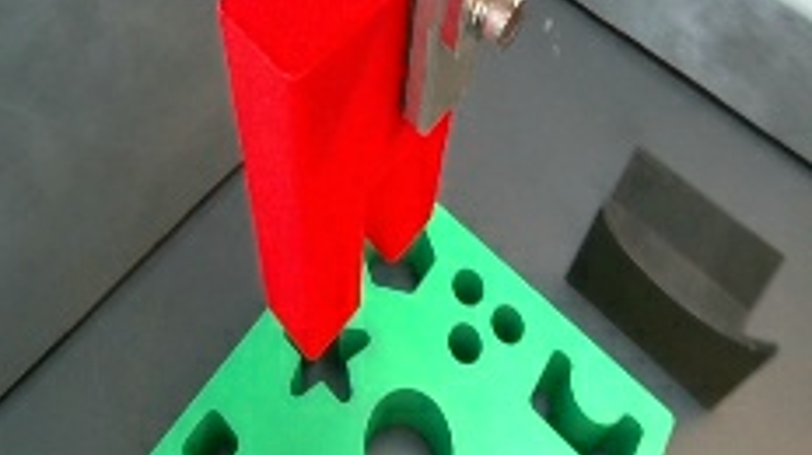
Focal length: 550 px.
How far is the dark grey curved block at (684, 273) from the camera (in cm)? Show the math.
Physical span ≈ 11.0 cm
Endpoints: (630, 334), (733, 220)
Span in pixels = √((733 - 630)² + (334 - 220)²) = 154 px
Distance from the camera = focal length × physical span / span in pixels = 550 × 11.0 / 154 = 39.3 cm
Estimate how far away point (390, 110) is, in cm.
14.3
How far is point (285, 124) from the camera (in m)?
0.118
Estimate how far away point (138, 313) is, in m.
0.414
